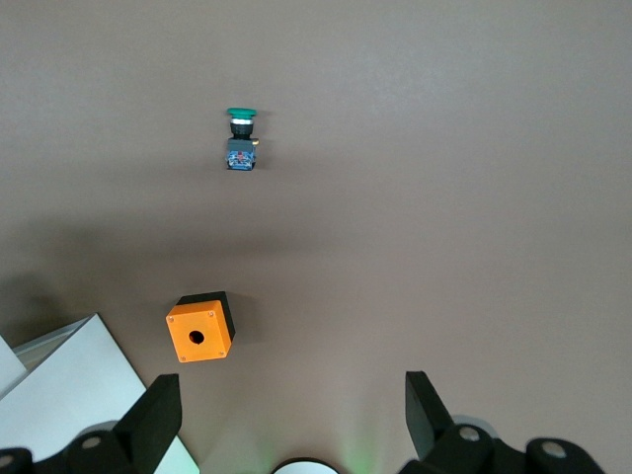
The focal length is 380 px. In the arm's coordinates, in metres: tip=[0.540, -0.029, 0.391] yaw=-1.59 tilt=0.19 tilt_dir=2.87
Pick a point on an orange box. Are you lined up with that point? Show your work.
Orange box: at (200, 325)
Going straight down, the gripper lands at: (320, 198)
Gap right in the image ≈ -0.169 m
Gap up in the image ≈ -0.169 m
Image right, in the arm's axes = (cos(yaw), sin(yaw)) = (cos(-1.59), sin(-1.59)) = (-0.019, -1.000)
Image up, in the arm's axes = (-sin(yaw), cos(yaw)) = (1.000, -0.019)
Move = gap right · image right + gap up · image up = -0.169 · (-0.019, -1.000) + (-0.169) · (1.000, -0.019) = (-0.166, 0.172) m
Goal = tip + move = (0.540, -0.029) + (-0.166, 0.172) = (0.374, 0.143) m
Length of the move = √((-0.166)² + 0.172²) = 0.239 m
Lined up (within 0.02 m)? 0.239 ≥ 0.02, so no
